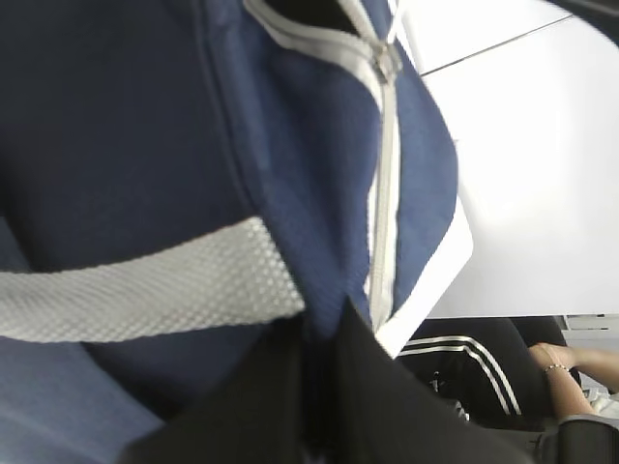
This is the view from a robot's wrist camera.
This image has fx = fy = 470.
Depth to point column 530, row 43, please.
62.1 cm, roughly.
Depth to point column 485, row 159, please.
70.4 cm, roughly.
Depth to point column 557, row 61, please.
61.2 cm, roughly.
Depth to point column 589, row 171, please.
63.4 cm, roughly.
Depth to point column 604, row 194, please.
63.4 cm, roughly.
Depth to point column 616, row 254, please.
65.0 cm, roughly.
